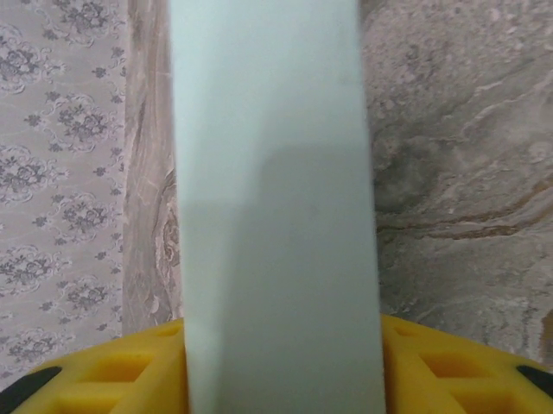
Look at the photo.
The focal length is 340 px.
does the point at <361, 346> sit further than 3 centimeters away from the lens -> yes
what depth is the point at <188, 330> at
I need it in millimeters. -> 68
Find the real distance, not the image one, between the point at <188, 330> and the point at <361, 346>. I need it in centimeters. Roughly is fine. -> 3
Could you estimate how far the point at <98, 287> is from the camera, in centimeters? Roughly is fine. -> 46
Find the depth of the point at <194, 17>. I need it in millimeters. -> 70
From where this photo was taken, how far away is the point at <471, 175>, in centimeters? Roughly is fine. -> 12
